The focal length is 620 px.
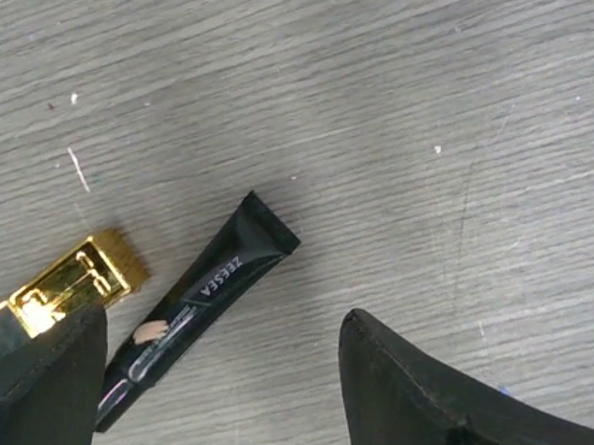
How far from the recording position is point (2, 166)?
21.1cm

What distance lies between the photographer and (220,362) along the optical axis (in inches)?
8.47

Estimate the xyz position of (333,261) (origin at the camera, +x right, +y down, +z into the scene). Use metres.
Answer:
(0.012, 0.013, 0.211)

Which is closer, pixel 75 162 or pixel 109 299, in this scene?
pixel 109 299

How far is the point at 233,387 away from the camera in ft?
0.71

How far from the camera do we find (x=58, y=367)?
0.10 m

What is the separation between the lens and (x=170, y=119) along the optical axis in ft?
0.68

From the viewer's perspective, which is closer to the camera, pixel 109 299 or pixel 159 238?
pixel 109 299

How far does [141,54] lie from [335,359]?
0.12 meters

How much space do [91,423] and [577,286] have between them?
160 mm

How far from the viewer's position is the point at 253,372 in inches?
8.47

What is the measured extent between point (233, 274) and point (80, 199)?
0.210 ft

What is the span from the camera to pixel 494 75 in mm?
205

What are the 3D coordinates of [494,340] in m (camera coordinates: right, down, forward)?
(0.065, 0.040, 0.212)

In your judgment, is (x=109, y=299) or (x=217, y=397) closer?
(x=109, y=299)

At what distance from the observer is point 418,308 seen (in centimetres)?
21.2

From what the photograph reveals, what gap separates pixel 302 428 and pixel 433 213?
3.45 inches

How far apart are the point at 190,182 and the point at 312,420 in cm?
9.4

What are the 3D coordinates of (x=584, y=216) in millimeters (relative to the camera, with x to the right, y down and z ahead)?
(92, -2, 208)

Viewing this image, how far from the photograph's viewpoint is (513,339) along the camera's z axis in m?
0.21

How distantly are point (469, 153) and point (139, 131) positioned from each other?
0.362 ft
